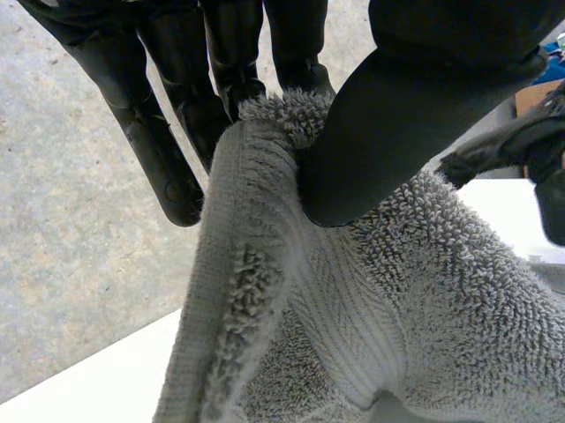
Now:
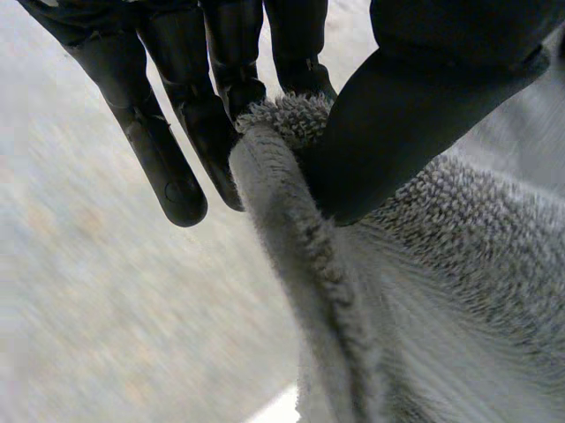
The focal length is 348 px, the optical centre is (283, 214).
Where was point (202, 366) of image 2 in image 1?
[98, 277]
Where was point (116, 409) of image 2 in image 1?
[8, 303]
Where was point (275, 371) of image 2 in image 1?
[167, 290]
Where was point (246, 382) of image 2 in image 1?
[138, 295]
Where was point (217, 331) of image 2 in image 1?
[116, 249]
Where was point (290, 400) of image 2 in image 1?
[175, 315]
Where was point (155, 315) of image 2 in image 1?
[57, 227]
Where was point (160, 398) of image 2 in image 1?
[54, 299]
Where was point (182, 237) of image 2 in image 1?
[91, 160]
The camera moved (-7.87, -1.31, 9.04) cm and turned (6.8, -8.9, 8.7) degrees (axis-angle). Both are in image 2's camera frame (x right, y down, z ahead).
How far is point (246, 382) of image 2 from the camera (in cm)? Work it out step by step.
Match in image 1: (138, 295)
Lens distortion: small
Corrected for the turn = (138, 295) rotated by (-6.8, 8.9, -8.7) degrees = (210, 352)
Parallax in x = 210 - 246 = -36 px
Pixels from centre = 210 - 283 = -73 px
Depth = (focal length · move right - pixels from centre · move ahead) / parallax = (348 · (-7.87) - (-73) · 9.04) / (-36) = (-2738.76 - (-659.92)) / (-36) = -2078.84 / (-36) = 57.7 cm
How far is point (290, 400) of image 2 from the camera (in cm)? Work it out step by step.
Match in image 1: (175, 315)
Lens distortion: small
Corrected for the turn = (175, 315) rotated by (-6.8, 8.9, -8.7) degrees = (248, 369)
Parallax in x = 248 - 290 = -42 px
Pixels from centre = 248 - 283 = -35 px
Depth = (focal length · move right - pixels from centre · move ahead) / parallax = (348 · (-7.87) - (-35) · 9.04) / (-42) = (-2738.76 - (-316.4)) / (-42) = -2422.36 / (-42) = 57.7 cm
